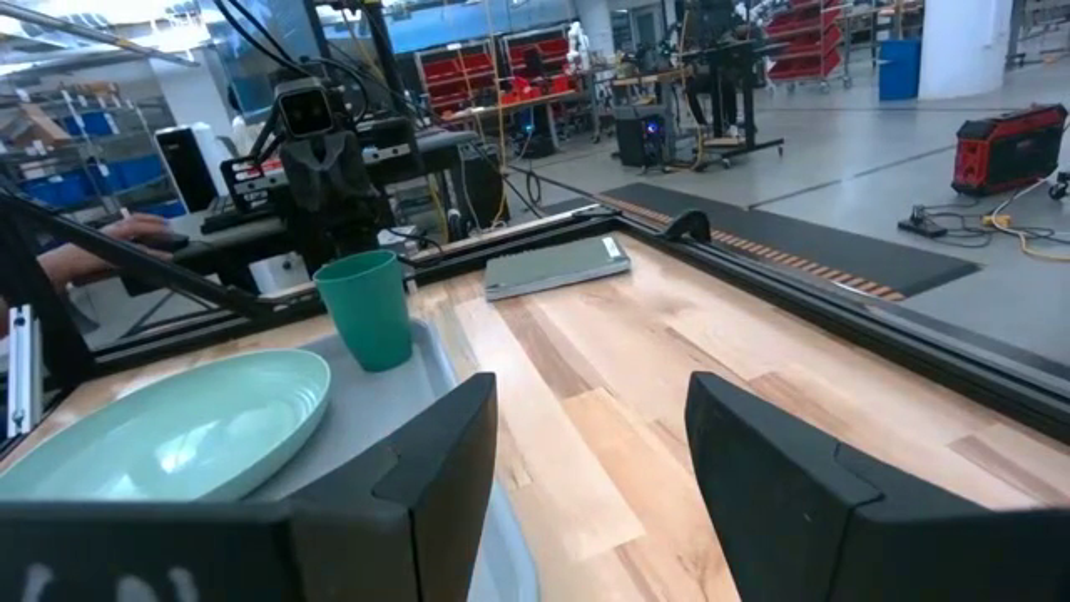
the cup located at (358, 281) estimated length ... 12 centimeters
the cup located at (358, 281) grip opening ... 7 centimeters
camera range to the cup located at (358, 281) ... 49 centimeters
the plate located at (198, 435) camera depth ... 49 centimeters
